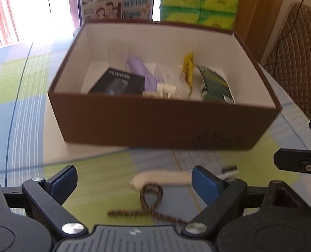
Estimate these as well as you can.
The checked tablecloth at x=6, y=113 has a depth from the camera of 349 mm.
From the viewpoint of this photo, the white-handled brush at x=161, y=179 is 302 mm away.
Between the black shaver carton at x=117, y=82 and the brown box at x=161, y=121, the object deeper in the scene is the black shaver carton.
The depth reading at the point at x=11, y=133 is 322 mm.
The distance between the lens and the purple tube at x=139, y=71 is 430 mm.
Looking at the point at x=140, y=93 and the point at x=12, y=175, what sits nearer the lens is the point at x=12, y=175.
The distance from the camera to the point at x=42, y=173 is 289 mm.
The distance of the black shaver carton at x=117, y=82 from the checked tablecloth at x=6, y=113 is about 237 mm.
